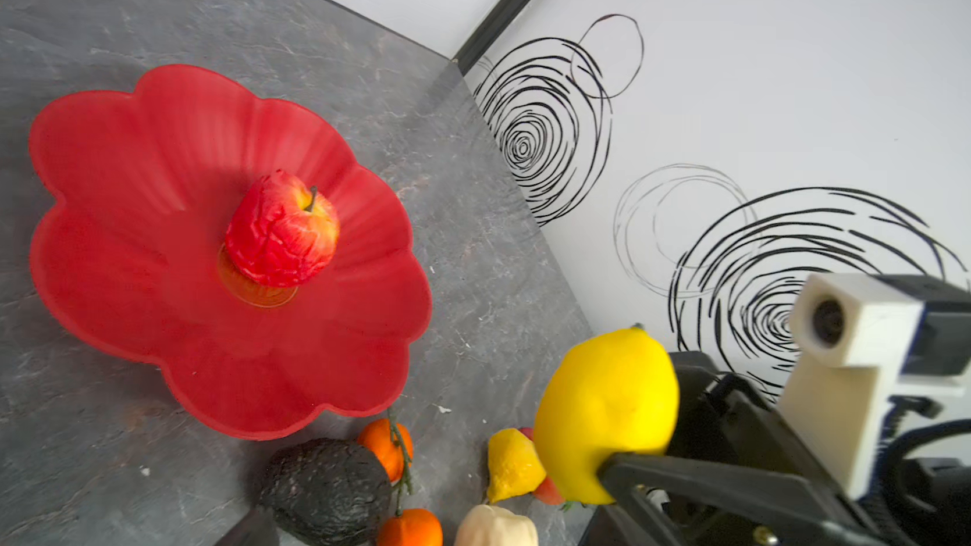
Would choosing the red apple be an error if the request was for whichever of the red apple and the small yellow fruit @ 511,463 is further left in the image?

no

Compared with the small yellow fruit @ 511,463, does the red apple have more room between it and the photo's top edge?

no

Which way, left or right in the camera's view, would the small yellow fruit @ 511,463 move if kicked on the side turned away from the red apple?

left

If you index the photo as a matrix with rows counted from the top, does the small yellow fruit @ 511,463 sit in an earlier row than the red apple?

no

